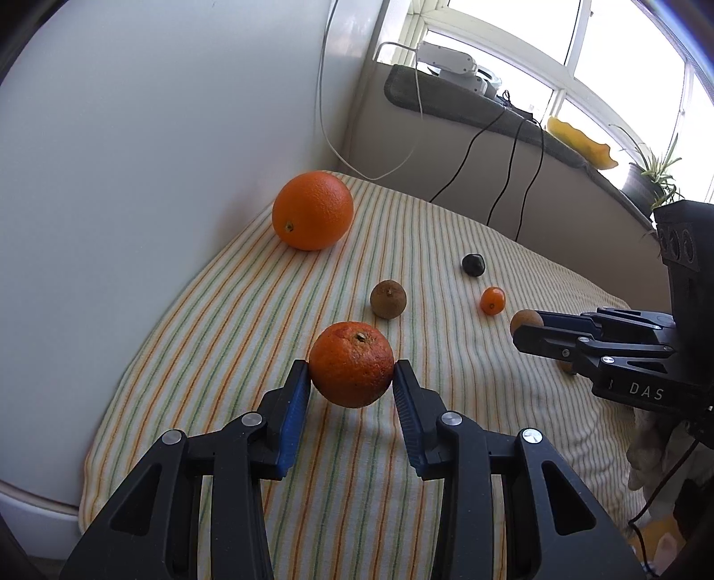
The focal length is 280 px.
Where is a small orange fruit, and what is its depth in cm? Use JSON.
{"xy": [313, 210], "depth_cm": 19.4}
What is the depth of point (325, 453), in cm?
11.6
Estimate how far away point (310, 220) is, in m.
0.196
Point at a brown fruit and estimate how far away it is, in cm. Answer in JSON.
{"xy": [388, 299], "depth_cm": 17.9}
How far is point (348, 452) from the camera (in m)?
0.119
